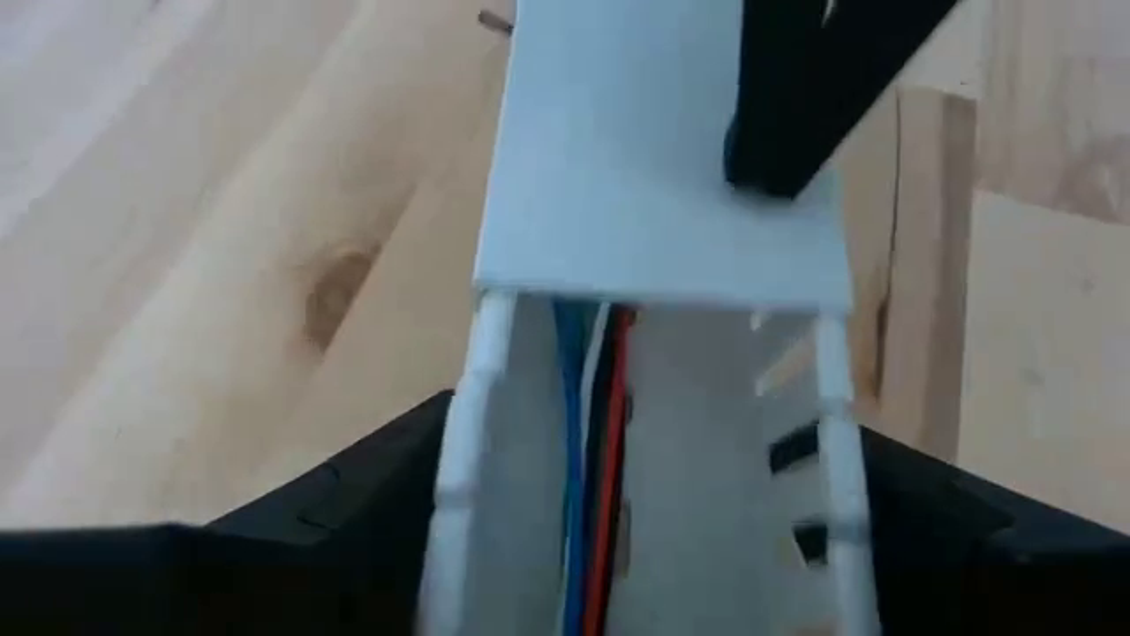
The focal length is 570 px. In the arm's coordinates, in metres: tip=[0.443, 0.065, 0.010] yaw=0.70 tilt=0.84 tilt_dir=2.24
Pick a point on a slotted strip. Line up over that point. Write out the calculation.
Slotted strip: pixel (700, 469)
Going straight down, the gripper lands at: (620, 429)
Offset right in the picture ≈ 0.016 m
Offset up in the picture ≈ -0.008 m
Picture right, in the arm's axes = (cos(yaw), sin(yaw)) = (cos(0.70), sin(0.70)) = (0.765, 0.644)
Picture up, in the arm's axes = (-sin(yaw), cos(yaw)) = (-0.644, 0.765)
Move = offset right × picture right + offset up × picture up = 0.016 × (0.765, 0.644) + (-0.008) × (-0.644, 0.765) = (0.017, 0.004) m
New position = tip + move = (0.443, 0.065) + (0.017, 0.004) = (0.460, 0.069) m
Length of the move = √(0.017² + 0.004²) = 0.017 m
Lined up before the move (within 0.02 m)? 0.017 < 0.02, so yes
